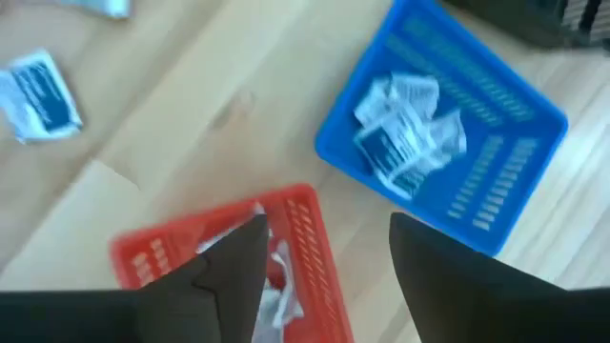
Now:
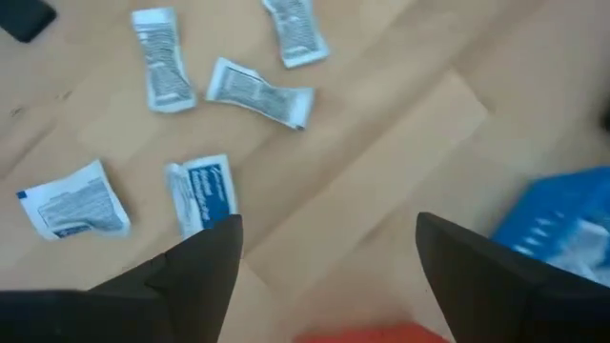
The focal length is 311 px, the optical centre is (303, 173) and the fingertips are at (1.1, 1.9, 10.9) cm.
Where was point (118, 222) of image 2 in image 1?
out of view
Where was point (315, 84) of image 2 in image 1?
out of view
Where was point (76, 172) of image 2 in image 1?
out of view
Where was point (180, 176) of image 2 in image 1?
[7, 81]
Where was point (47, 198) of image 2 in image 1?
out of view
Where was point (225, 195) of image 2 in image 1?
[60, 94]
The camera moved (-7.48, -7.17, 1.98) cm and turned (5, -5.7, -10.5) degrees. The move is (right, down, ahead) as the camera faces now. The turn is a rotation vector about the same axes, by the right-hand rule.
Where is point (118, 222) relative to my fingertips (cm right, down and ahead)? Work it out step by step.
Match in image 1: out of view, so can't triangulate
Depth: about 18.1 cm
Right of the camera = (x - centre x) * depth / focal length = (118 - 303) * 18.1 / 311 = -10.8 cm
Down from the camera = (y - centre y) * depth / focal length = (222 - 173) * 18.1 / 311 = 2.9 cm
Offset = (right, down, depth) - fingertips = (-10.8, 2.9, 18.1) - (1.1, 1.9, 10.9) = (-11.9, 1.0, 7.2) cm
Is that point where the fingertips would close? no
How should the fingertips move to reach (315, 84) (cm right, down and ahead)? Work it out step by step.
Match in image 1: out of view, so can't triangulate
Depth: about 19.8 cm
Right of the camera = (x - centre x) * depth / focal length = (315 - 303) * 19.8 / 311 = 0.8 cm
Down from the camera = (y - centre y) * depth / focal length = (84 - 173) * 19.8 / 311 = -5.7 cm
Offset = (right, down, depth) - fingertips = (0.8, -5.7, 19.8) - (1.1, 1.9, 10.9) = (-0.3, -7.6, 8.9) cm
Is that point where the fingertips would close? no
